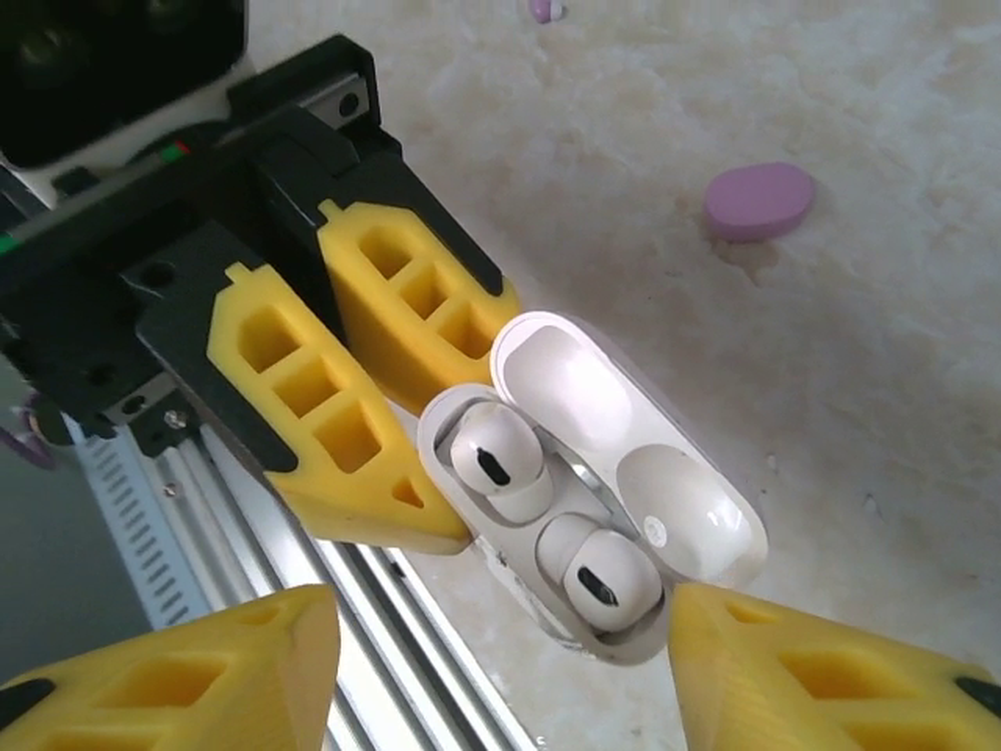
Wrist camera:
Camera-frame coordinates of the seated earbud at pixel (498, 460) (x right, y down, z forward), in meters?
(0.000, 0.013, 0.103)

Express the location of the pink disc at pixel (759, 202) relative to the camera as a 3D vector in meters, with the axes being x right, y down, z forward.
(0.150, -0.104, 0.356)

